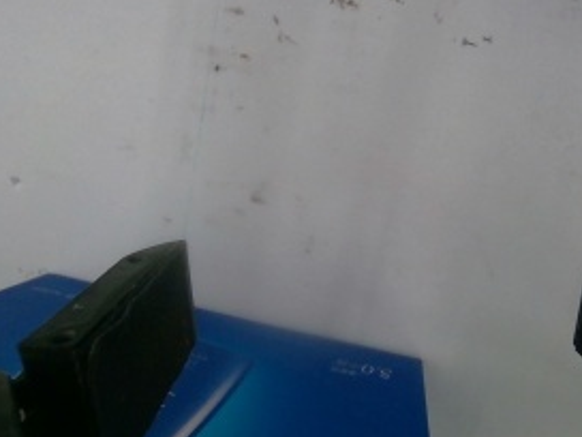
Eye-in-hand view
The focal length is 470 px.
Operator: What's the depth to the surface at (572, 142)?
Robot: It's about 234 millimeters away.
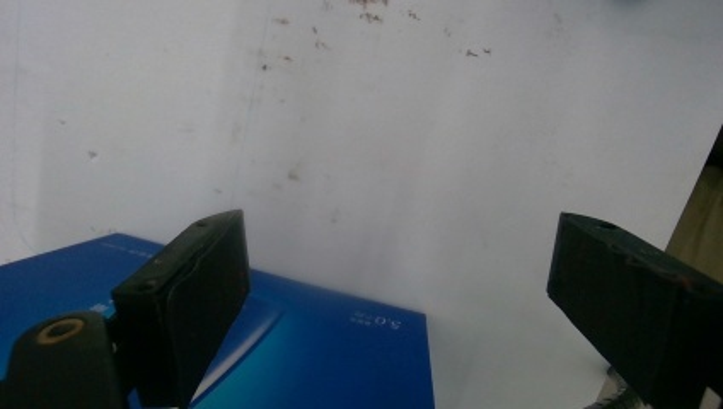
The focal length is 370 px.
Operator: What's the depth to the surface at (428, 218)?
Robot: It's about 257 millimeters away.
